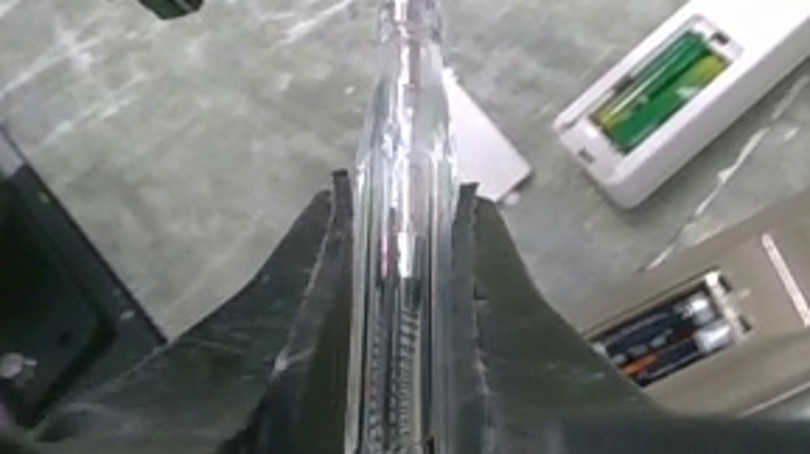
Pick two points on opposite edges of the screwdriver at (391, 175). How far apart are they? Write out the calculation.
Real span ≈ 1.3 cm
Edges: (354, 175), (455, 177)
Apparent span = √((455 - 354)² + (177 - 175)²) = 101 px
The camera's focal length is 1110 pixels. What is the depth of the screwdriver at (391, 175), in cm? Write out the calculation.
Depth = focal length · real span / apparent span = 1110 · 1.3 / 101 = 14.3 cm
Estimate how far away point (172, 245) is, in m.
0.441
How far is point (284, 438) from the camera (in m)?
0.076
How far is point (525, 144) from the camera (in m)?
0.392
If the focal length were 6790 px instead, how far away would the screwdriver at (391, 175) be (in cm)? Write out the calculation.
Depth = focal length · real span / apparent span = 6790 · 1.3 / 101 = 87.4 cm
